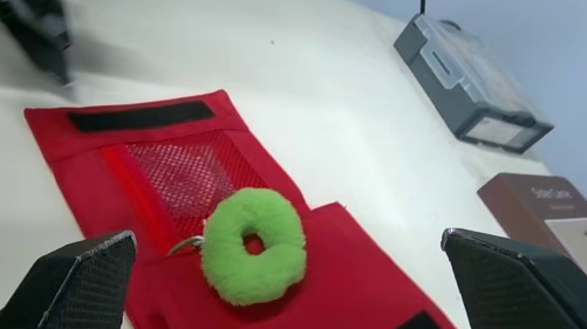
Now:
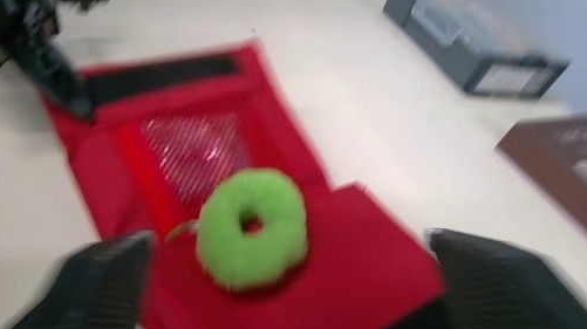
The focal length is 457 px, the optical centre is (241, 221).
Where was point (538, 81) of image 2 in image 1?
[523, 138]
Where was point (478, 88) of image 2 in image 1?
[469, 134]
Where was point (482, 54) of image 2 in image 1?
[478, 104]
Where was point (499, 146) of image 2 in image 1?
[480, 192]
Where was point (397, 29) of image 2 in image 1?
[404, 67]
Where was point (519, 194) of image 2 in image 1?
hidden
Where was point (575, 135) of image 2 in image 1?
[549, 193]
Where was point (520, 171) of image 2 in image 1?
[495, 218]
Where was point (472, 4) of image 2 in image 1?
[476, 55]
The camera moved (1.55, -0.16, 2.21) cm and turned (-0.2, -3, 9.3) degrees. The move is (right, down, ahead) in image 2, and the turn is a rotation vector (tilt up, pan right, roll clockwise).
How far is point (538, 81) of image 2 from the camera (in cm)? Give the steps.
In image 1: (523, 138)
Lens distortion: small
Without the rotation = (523, 138) rotated by (0.2, 3, -9.3) degrees = (539, 85)
Disparity in y = 85 - 81 = 4 px, too small to triangulate
Depth ~ 56.4 cm
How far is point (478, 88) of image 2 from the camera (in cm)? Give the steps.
In image 1: (469, 134)
Lens distortion: small
Without the rotation = (469, 134) rotated by (0.2, 3, -9.3) degrees = (482, 91)
Disparity in x = 482 - 478 = 4 px, too small to triangulate
Depth ~ 54.4 cm
